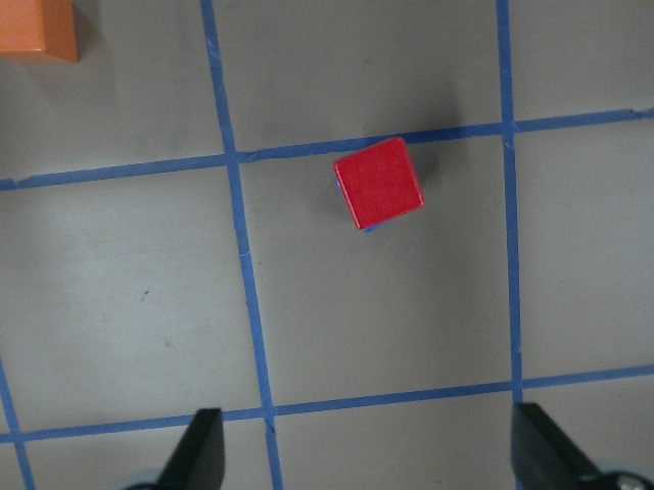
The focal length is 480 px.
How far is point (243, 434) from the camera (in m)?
0.396
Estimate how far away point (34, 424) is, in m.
0.394
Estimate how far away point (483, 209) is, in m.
0.359
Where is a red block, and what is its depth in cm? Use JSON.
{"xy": [378, 184], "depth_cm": 31.8}
